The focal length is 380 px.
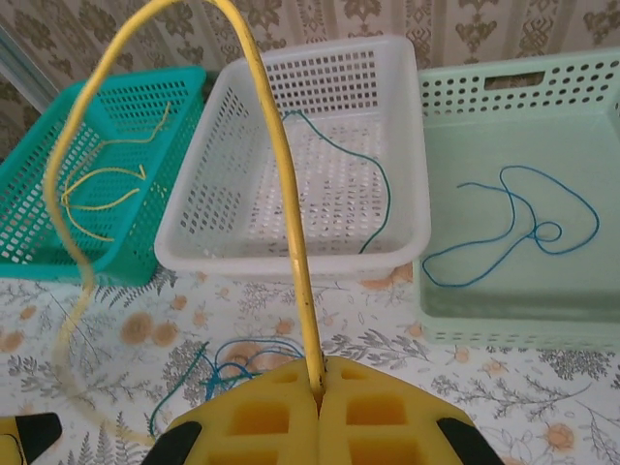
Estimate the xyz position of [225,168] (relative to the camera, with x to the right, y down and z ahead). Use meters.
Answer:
(-0.112, -0.082, 0.484)

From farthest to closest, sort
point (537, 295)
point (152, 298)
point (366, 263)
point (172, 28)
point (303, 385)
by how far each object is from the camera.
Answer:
point (172, 28) → point (152, 298) → point (537, 295) → point (366, 263) → point (303, 385)

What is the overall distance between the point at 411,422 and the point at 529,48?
1.843 ft

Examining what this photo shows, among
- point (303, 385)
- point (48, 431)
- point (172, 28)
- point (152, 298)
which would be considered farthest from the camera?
point (172, 28)

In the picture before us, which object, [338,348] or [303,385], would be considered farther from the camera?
[338,348]

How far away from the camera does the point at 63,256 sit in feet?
1.744

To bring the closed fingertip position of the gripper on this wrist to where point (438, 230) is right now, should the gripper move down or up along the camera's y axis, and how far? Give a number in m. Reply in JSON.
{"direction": "up", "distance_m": 0.038}

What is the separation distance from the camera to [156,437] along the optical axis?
1.216 ft

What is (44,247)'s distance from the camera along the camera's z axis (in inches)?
21.40

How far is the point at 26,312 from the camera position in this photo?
1.632 ft

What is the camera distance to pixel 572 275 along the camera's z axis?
1.219 ft

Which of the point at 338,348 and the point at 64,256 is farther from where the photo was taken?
the point at 64,256

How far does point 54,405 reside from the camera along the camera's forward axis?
41.3 cm

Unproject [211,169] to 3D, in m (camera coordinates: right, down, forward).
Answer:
(-0.123, -0.077, 0.460)

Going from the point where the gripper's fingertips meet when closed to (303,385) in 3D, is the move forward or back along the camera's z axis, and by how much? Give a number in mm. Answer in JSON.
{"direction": "back", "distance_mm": 17}

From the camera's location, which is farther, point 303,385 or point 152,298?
point 152,298

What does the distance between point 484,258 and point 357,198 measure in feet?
0.541

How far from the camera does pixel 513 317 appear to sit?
36.2 centimetres

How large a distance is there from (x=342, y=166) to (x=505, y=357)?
0.301m

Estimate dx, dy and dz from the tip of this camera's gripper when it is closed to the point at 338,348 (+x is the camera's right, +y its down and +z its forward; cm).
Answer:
(2.5, 8.2, 29.0)

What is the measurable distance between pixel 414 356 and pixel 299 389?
0.318 meters

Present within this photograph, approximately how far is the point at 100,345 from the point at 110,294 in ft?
0.220

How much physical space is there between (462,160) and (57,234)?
0.583 metres

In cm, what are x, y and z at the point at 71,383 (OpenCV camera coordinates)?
(-27.4, 17.1, 42.4)

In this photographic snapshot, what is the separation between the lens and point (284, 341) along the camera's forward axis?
39.9cm

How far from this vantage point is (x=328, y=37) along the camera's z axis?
0.531m

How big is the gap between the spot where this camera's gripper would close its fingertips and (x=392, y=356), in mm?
297
